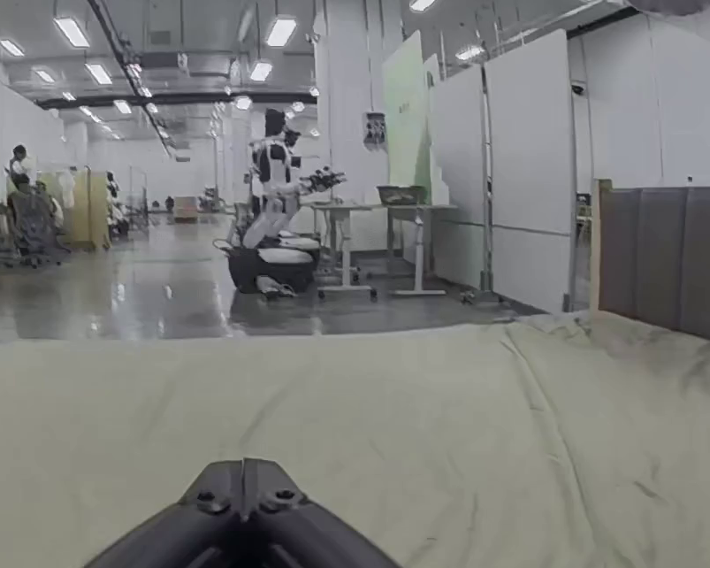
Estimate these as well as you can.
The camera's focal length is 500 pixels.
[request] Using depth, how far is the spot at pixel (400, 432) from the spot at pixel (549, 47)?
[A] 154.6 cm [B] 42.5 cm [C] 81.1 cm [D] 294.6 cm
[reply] D
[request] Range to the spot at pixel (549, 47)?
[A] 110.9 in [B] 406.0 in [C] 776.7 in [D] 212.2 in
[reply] A
